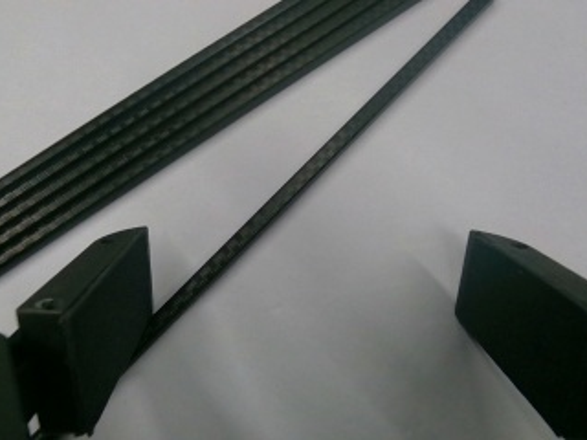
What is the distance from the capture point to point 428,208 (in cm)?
11.8

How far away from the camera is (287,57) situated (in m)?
0.134

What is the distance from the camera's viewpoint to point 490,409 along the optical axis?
0.320 feet

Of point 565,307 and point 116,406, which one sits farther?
point 116,406

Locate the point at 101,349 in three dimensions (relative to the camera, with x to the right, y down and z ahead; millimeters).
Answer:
(-32, 22, 65)

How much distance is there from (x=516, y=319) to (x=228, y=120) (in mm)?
93

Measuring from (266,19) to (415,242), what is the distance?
0.305 ft

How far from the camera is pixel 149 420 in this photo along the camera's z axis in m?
0.093

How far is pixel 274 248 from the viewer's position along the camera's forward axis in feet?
0.362

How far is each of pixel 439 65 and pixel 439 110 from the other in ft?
0.066

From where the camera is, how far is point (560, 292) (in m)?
0.066

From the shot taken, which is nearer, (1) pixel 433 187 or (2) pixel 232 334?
(2) pixel 232 334

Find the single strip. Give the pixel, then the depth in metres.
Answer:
(309,175), 0.120 metres

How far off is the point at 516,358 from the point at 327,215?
0.188 feet

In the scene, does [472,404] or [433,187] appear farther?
[433,187]

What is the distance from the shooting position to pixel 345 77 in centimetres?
13.7

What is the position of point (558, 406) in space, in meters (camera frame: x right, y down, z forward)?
(0.043, 0.030, 0.067)

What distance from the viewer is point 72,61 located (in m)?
0.133
